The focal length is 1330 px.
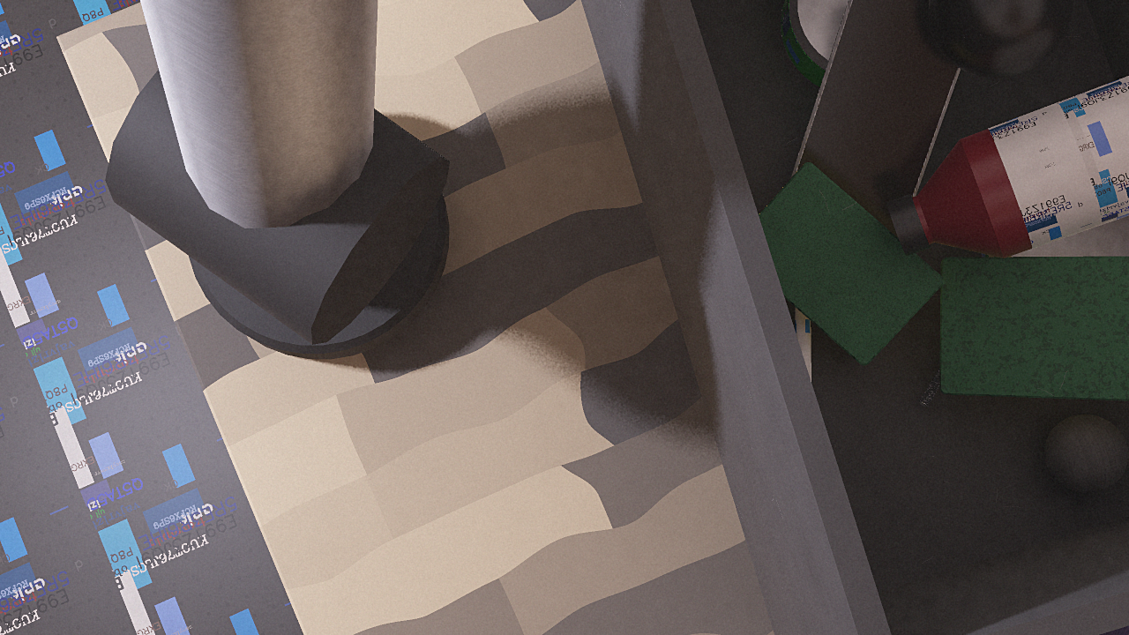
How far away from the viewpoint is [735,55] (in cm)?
77.8

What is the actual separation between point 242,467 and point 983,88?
18.85 inches

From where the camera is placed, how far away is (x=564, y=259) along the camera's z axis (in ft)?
2.499

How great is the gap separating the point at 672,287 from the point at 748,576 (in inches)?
6.54

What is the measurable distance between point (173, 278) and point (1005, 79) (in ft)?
1.626

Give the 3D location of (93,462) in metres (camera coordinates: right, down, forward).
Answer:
(-0.514, 0.158, 1.450)

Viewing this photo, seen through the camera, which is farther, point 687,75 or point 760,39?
point 760,39

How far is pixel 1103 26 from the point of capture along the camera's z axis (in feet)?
2.545

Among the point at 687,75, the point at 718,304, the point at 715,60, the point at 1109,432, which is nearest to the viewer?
the point at 687,75

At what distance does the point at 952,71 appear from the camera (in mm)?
724

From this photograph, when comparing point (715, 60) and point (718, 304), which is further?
point (715, 60)

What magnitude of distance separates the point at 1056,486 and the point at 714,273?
0.901 ft

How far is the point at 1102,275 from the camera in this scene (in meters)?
0.688

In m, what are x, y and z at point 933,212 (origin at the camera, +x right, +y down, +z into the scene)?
(0.187, -0.053, 0.675)

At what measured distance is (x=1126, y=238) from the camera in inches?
28.79

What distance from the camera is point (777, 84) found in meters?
0.776

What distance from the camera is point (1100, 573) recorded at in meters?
0.583
